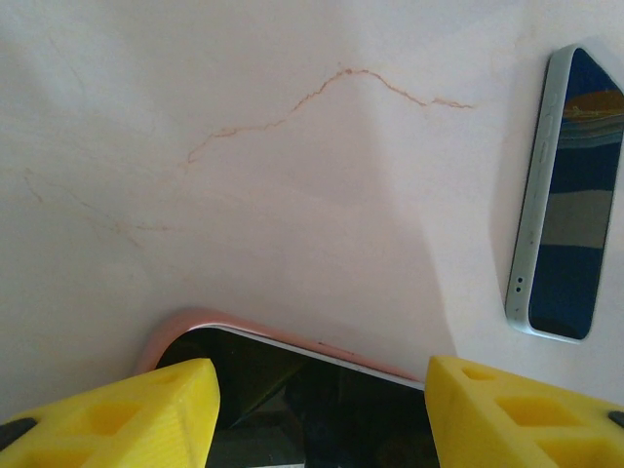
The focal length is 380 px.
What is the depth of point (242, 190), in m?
0.111
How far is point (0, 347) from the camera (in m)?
0.082
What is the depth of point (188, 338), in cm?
9.7
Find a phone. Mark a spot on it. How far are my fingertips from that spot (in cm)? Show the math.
Where the fingertips would meet: at (318, 376), depth ~ 9.4 cm
Phone: at (577, 146), depth ~ 19.7 cm
Ahead = object depth - fingertip depth = 19.7 - 9.4 = 10.3 cm
Right of the fingertips ~ 13.6 cm
Down from the fingertips ~ -8.0 cm
Total distance = sqrt(ahead**2 + right**2 + down**2) = sqrt(10.3**2 + 13.6**2 + (-8.0)**2) = 18.8 cm
